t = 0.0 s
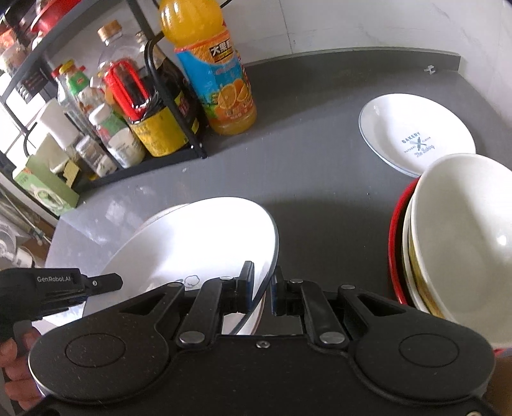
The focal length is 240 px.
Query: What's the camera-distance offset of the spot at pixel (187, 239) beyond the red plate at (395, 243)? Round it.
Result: Around 4 centimetres.
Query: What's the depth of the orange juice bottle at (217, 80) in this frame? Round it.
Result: Around 28 centimetres.
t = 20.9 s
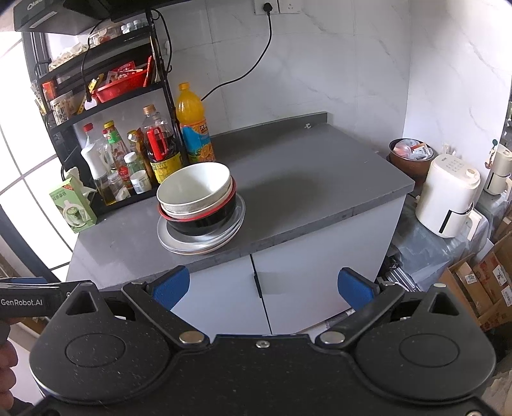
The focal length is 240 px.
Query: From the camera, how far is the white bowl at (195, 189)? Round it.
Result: Around 52 centimetres.
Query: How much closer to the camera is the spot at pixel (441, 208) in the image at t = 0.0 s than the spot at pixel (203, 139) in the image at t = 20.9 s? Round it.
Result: 50 centimetres.
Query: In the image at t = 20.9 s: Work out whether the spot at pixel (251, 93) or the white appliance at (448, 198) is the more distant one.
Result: The spot at pixel (251, 93).
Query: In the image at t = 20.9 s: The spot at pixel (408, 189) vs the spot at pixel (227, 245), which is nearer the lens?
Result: The spot at pixel (227, 245).
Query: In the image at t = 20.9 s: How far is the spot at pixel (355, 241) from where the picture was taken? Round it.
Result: Around 63 centimetres.
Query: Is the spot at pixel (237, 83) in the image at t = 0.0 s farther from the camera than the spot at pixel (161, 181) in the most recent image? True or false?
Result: False.
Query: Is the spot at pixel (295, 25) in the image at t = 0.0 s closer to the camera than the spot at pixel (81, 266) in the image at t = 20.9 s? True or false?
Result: True.
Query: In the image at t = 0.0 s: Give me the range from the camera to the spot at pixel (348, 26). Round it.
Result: Around 34 centimetres.
